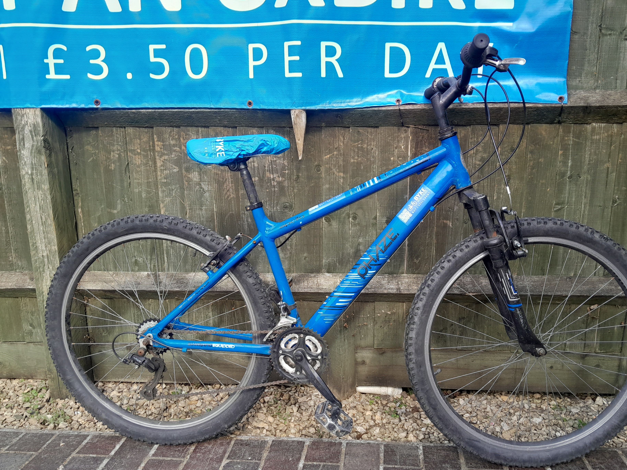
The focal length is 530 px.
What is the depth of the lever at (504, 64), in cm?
115.4
